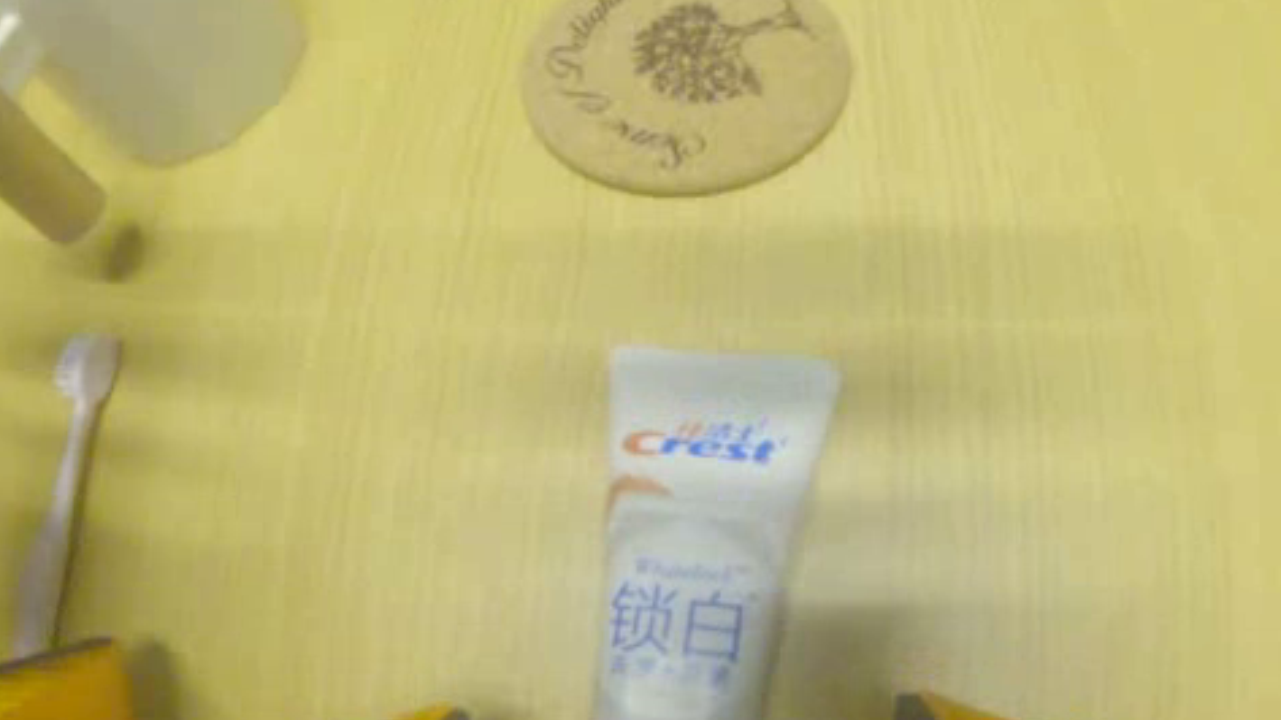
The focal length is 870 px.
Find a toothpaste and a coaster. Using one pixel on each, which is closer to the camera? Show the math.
Toothpaste: pixel (716, 410), depth ≈ 17.6 cm
Coaster: pixel (691, 66), depth ≈ 22.7 cm
Comparison: 17.6 < 22.7
Closer to the camera: toothpaste
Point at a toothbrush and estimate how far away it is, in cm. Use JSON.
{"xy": [90, 364], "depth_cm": 19.6}
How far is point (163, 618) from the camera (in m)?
0.174
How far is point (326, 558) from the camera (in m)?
0.178
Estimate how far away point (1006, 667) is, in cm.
15.7
